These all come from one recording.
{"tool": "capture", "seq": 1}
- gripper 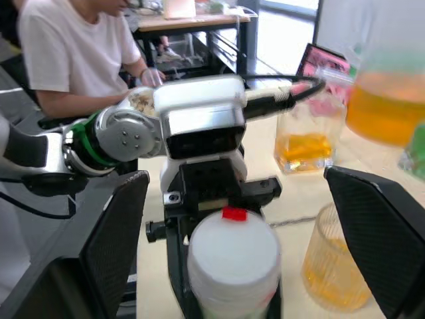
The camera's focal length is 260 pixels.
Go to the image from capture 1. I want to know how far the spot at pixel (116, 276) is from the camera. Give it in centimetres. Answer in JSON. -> {"estimate_cm": 6.9}
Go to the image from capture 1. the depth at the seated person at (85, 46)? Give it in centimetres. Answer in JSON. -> {"estimate_cm": 84.1}
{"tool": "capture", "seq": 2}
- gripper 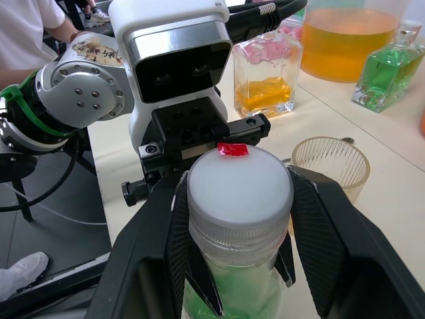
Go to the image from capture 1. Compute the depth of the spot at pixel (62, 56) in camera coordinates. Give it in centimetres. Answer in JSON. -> {"estimate_cm": 79.8}
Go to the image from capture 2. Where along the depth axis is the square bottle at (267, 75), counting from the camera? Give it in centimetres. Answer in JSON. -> {"estimate_cm": 41.2}
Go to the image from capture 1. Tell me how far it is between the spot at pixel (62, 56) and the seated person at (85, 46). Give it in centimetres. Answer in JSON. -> {"estimate_cm": 8.1}
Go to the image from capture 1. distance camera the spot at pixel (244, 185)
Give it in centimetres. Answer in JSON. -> {"estimate_cm": 17.0}
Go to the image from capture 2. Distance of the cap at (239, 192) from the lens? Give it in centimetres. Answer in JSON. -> {"estimate_cm": 8.7}
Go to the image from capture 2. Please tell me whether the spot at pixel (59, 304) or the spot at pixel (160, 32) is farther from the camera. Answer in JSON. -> {"estimate": "spot at pixel (59, 304)"}
